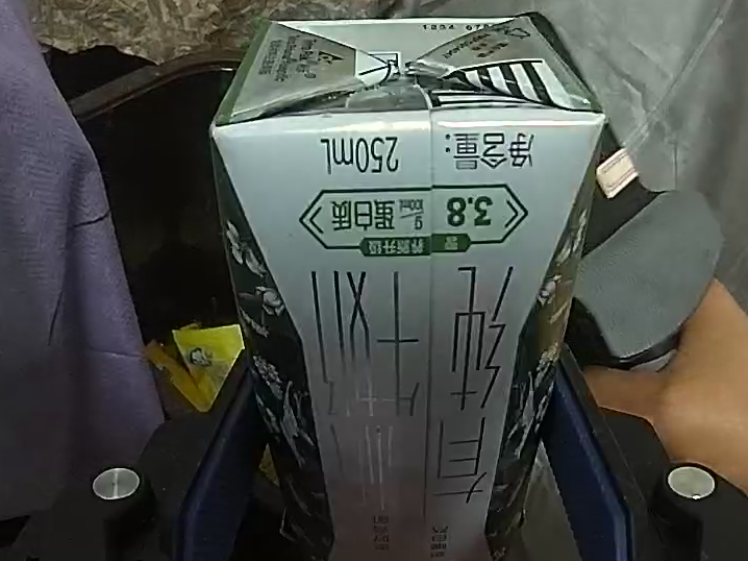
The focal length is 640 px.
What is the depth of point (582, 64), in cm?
50.5
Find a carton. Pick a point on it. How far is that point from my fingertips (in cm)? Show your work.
Where the fingertips would meet: pixel (405, 365), depth ≈ 13.1 cm
Carton: pixel (405, 173), depth ≈ 7.1 cm
Forward = object depth - fingertip depth = 7.1 - 13.1 = -6.0 cm
Right of the fingertips ≈ 0.0 cm
Down from the fingertips ≈ -3.8 cm
Total distance = sqrt(forward^2 + right^2 + down^2) = sqrt((-6.0)^2 + 0.0^2 + (-3.8)^2) = 7.1 cm
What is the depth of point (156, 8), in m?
0.72
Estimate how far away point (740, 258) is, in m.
0.38
